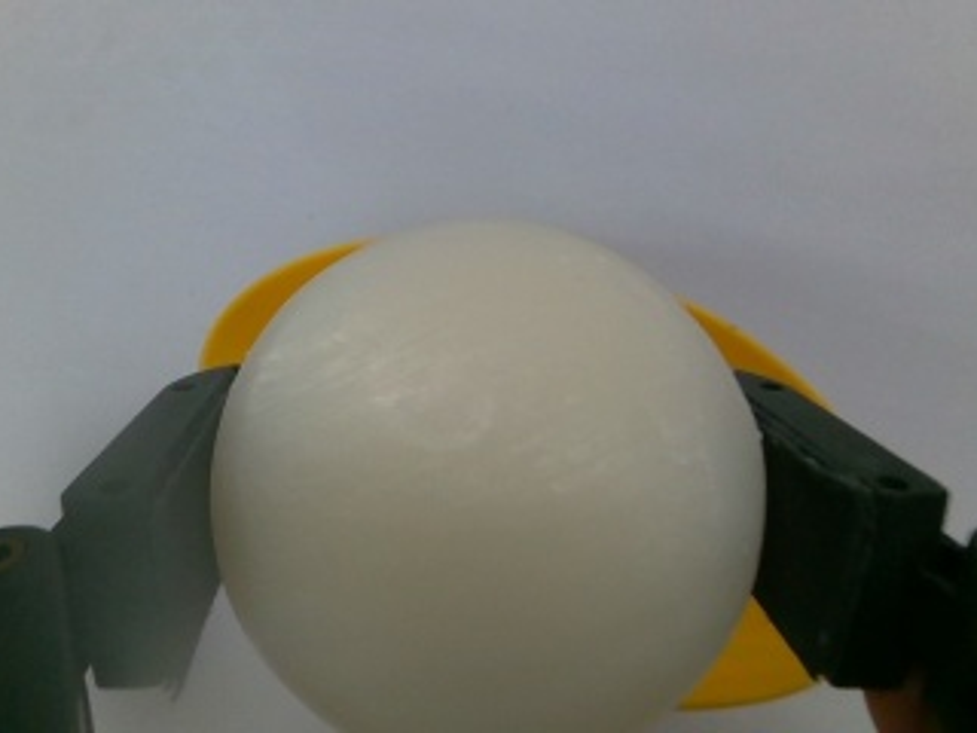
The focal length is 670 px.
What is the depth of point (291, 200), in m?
0.211
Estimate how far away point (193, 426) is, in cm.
8.0
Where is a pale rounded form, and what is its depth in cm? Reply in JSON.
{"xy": [490, 456], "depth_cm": 6.8}
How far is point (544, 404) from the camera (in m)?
0.069
